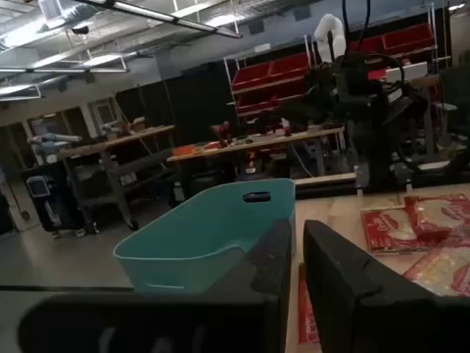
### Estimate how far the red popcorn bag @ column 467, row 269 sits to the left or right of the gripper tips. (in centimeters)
It's 22.2 cm to the right.

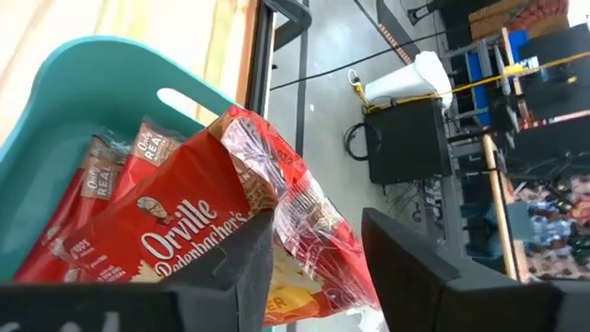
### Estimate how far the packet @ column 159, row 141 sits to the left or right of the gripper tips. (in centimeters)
It's 10.6 cm to the left.

